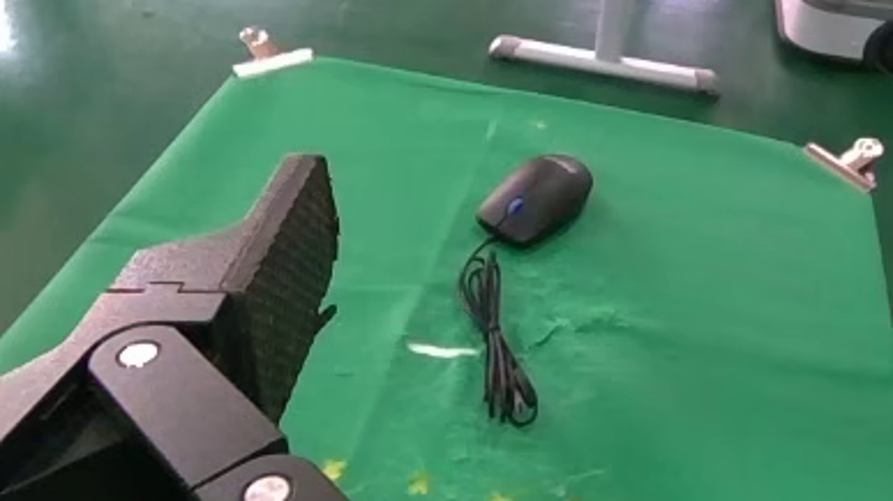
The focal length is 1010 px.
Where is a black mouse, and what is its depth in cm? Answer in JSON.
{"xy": [534, 204], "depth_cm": 82.3}
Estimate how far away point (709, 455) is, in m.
0.652
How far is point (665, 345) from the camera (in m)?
0.733
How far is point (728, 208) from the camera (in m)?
0.871
